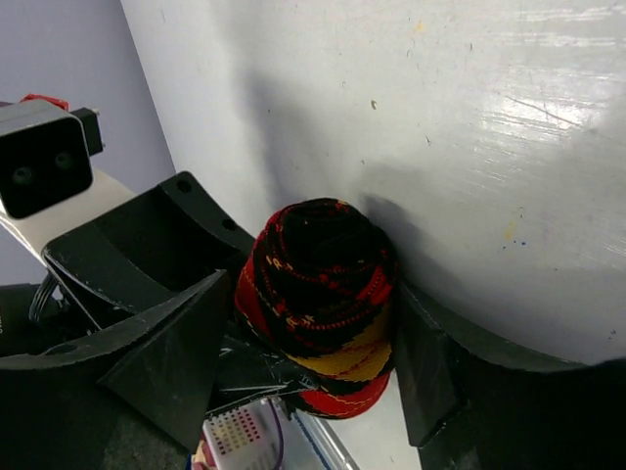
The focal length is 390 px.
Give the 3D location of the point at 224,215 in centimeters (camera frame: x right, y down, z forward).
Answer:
(-5.1, -0.9, 20.2)

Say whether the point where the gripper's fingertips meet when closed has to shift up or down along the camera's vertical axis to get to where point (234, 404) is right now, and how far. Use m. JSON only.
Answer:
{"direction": "down", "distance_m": 0.055}

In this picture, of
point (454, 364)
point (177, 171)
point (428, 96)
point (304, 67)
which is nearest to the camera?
point (454, 364)

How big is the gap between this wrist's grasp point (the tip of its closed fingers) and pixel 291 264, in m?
0.03

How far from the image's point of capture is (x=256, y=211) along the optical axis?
28.2 cm

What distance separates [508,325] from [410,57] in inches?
3.01

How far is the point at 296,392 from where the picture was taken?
5.86 inches

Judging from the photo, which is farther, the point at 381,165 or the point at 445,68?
the point at 381,165

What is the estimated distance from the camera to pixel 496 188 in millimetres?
91

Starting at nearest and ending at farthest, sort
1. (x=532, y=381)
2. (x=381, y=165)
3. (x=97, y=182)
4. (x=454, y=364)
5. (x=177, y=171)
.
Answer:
(x=532, y=381), (x=454, y=364), (x=381, y=165), (x=97, y=182), (x=177, y=171)

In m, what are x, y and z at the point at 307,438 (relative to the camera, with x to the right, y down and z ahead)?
(-0.015, 0.231, 0.430)

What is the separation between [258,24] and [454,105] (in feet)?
0.38

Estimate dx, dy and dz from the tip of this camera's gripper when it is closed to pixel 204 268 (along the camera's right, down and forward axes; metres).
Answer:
(-0.055, 0.000, 0.051)

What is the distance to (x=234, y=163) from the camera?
28.7 cm

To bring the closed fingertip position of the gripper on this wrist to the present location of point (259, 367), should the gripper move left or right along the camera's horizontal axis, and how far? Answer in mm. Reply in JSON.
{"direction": "left", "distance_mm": 18}

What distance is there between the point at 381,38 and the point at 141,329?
98 mm

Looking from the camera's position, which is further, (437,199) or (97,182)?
(97,182)

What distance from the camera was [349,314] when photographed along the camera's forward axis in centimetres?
11.9

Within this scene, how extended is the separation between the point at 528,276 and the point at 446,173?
3.3cm

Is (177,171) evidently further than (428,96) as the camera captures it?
Yes

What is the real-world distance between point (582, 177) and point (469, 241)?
3.6 cm

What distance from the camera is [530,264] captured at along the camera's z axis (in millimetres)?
91

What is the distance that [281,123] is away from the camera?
18.7cm

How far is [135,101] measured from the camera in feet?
1.83

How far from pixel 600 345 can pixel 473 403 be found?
0.04m

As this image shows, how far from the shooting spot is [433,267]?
0.405ft

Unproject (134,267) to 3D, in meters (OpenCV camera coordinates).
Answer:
(-0.080, 0.015, 0.165)
